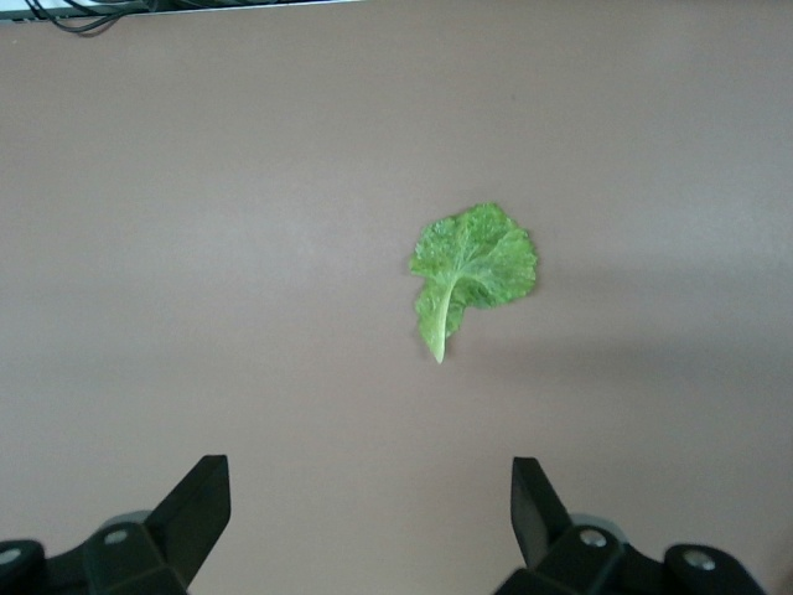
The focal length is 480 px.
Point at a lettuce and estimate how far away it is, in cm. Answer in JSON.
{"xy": [473, 267], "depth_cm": 50.5}
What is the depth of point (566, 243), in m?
0.510
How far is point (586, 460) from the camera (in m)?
0.530
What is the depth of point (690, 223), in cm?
49.3
